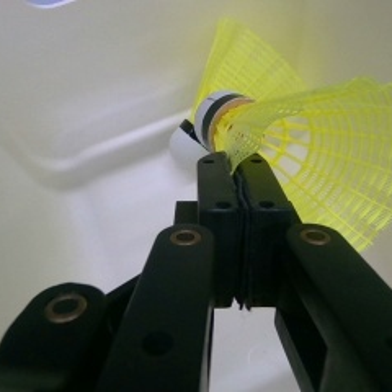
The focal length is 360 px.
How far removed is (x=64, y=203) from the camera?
222mm

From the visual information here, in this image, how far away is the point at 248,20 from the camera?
0.19 meters

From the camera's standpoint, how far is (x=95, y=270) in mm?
216

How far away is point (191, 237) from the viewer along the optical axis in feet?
0.26

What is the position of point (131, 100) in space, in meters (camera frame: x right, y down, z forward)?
(-0.041, -0.061, 0.228)

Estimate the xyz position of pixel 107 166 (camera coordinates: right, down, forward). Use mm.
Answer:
(-57, -19, 228)

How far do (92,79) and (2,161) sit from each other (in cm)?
6.6

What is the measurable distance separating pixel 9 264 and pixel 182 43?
148mm

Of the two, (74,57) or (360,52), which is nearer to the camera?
(360,52)

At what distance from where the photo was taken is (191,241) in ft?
0.26

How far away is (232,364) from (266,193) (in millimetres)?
150

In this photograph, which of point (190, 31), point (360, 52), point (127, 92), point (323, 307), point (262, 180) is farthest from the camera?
point (127, 92)

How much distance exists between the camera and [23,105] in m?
0.19

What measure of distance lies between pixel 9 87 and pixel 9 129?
0.95 inches

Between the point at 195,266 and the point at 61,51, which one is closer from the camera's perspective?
the point at 195,266

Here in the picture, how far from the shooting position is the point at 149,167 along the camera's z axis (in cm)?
22.9

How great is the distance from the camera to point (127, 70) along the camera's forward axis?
0.687 ft

